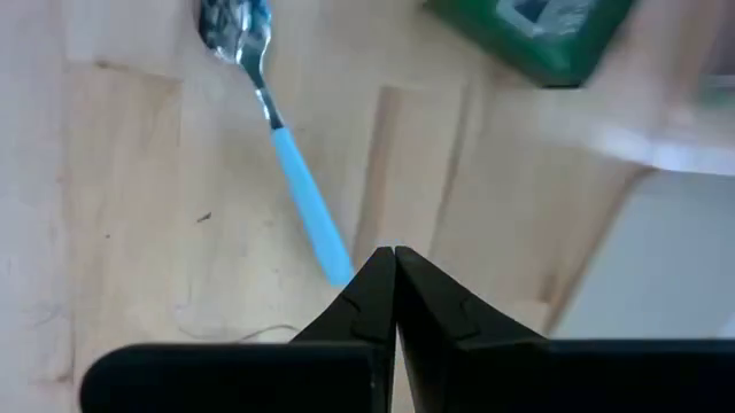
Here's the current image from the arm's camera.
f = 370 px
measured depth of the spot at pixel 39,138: 15.5 centimeters
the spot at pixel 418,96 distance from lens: 18.2 centimeters
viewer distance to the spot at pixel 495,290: 22.2 centimeters
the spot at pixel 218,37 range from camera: 15.8 centimeters
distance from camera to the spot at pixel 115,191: 16.6 centimeters
